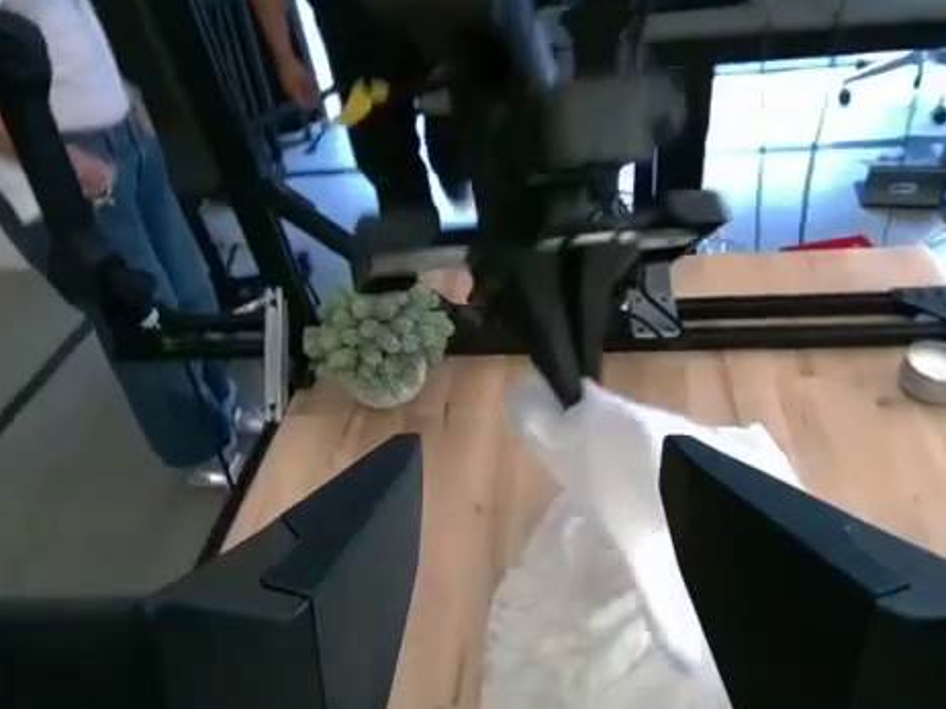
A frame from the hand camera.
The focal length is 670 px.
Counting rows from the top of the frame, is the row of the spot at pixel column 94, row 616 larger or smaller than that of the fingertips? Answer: Larger
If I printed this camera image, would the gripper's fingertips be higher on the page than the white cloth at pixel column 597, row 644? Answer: Yes
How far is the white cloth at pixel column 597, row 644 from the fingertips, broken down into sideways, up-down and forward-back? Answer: Right 6.1 cm, down 26.0 cm and forward 22.3 cm
